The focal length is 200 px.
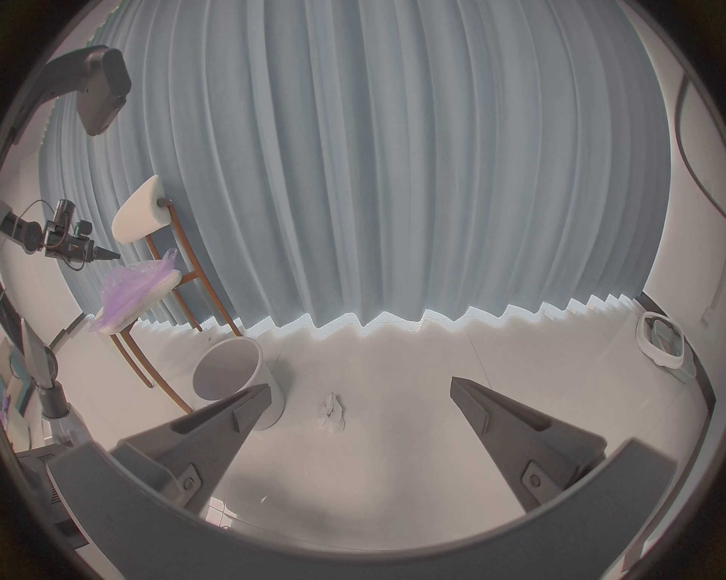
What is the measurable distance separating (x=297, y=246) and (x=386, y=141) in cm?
43.0

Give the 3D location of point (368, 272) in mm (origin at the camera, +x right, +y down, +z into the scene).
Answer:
(22, -68, 722)

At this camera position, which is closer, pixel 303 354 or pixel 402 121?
pixel 402 121

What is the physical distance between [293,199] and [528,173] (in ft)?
2.59

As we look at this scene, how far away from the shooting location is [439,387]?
591mm

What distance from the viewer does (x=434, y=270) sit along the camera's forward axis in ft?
2.32

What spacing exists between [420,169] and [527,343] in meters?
0.80

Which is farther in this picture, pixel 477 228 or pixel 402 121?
pixel 477 228

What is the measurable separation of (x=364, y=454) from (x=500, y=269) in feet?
2.65

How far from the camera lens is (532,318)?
76.7 cm

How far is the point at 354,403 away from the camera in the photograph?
1.900ft

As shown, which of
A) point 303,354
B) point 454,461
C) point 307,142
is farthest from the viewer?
point 303,354

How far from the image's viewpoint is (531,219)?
21.74 inches

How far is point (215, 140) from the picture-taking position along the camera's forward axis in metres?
0.45

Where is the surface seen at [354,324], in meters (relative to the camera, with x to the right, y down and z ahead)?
(-0.034, 0.159, 0.904)

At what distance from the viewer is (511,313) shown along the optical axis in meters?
0.82

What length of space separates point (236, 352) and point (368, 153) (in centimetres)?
74.0

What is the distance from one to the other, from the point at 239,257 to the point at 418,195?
0.75m

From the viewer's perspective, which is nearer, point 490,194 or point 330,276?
point 490,194

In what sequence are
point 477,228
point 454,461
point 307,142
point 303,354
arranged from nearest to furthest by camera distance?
point 454,461 < point 307,142 < point 477,228 < point 303,354

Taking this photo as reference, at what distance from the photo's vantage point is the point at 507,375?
0.57 metres

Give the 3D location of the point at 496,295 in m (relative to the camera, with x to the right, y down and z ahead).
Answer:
(0.581, 0.020, 0.742)

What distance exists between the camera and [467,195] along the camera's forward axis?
538mm
